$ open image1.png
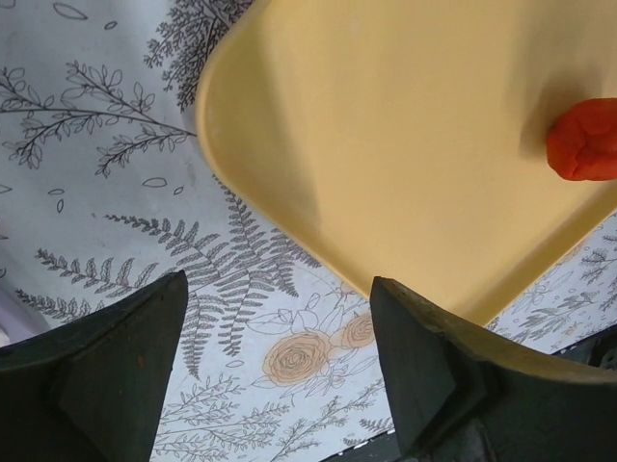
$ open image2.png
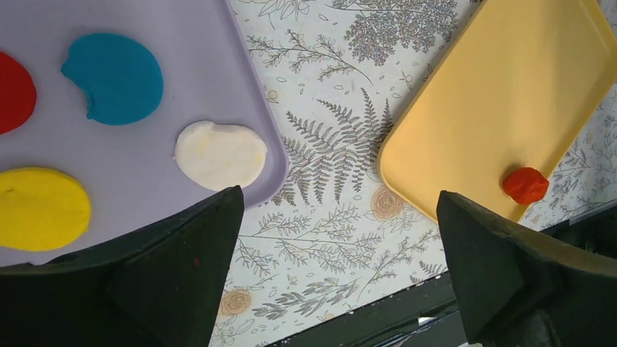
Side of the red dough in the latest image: left.
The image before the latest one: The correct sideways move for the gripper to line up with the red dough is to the right.
